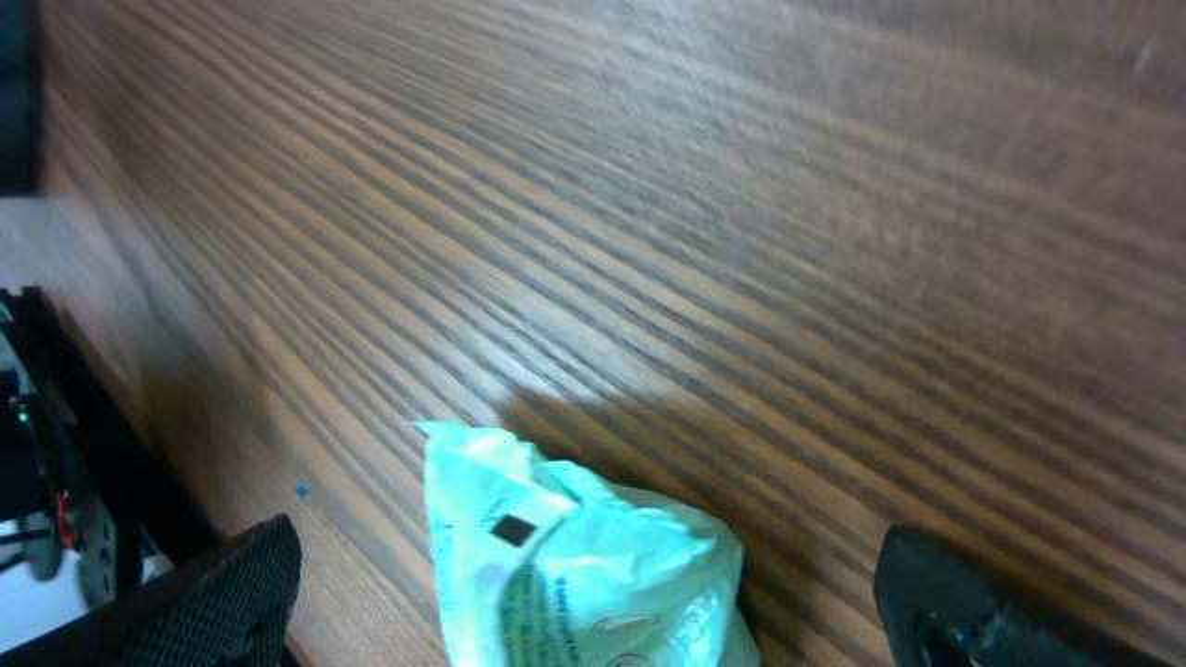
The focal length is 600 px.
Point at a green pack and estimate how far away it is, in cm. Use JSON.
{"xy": [586, 571], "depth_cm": 10.5}
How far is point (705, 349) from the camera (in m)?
0.118
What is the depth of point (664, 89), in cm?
11.6
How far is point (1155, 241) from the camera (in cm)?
7.8
